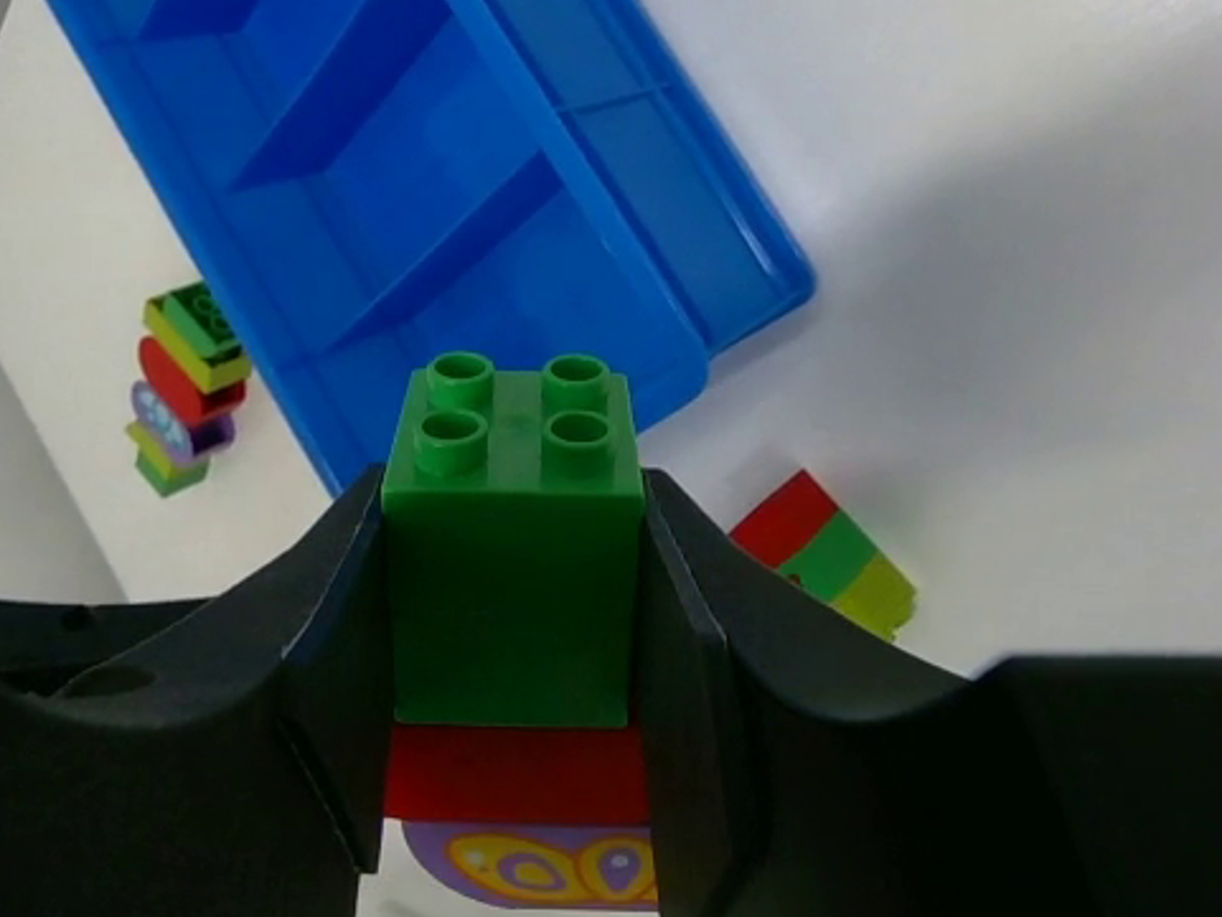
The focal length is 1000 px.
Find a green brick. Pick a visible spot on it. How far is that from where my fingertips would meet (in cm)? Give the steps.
Where the fingertips would meet: pixel (515, 478), depth ≈ 14.9 cm
Green brick: pixel (511, 496), depth ≈ 11.9 cm
Ahead = object depth − fingertip depth = 11.9 − 14.9 = -3.0 cm
Right of the fingertips ≈ 0.0 cm
Down from the fingertips ≈ -0.2 cm
Distance = √(ahead² + right² + down²) = √((-3.0)² + 0.0² + (-0.2)²) = 3.0 cm
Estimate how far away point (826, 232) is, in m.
0.329
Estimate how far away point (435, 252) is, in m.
0.374
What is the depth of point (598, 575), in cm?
12.3
